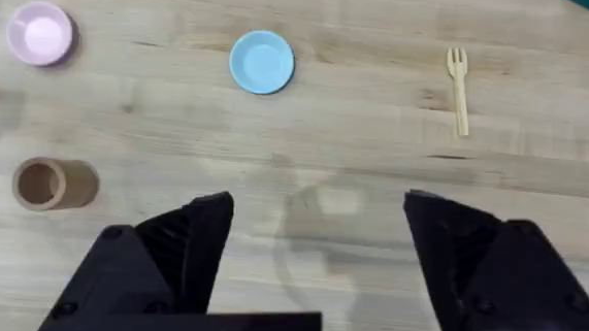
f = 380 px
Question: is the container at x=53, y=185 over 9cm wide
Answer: Nope.

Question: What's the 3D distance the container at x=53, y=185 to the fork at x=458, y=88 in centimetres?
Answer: 50.6cm.

